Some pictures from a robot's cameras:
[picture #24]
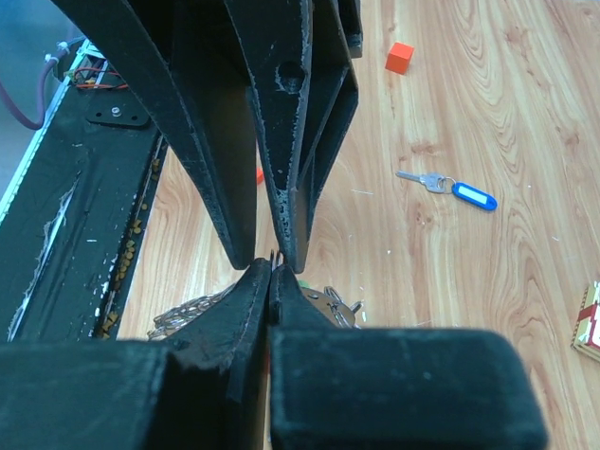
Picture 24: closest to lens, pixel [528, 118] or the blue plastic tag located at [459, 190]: blue plastic tag located at [459, 190]
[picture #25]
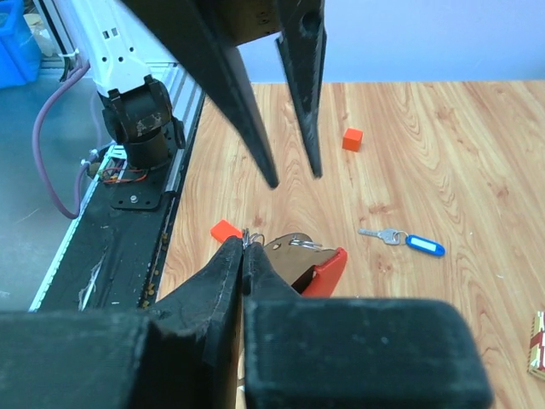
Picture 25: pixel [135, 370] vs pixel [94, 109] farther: pixel [94, 109]
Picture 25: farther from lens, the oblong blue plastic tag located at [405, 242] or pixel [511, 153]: pixel [511, 153]
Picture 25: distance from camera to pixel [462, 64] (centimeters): 75.4
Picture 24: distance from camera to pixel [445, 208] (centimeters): 42.7
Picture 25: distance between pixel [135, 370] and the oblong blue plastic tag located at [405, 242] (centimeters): 48.0
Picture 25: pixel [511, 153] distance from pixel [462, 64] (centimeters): 26.8
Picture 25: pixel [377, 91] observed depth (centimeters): 69.8
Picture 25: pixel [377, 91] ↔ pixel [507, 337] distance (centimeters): 46.9
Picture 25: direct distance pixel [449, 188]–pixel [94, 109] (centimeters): 62.7
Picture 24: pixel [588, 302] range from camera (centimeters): 37.7
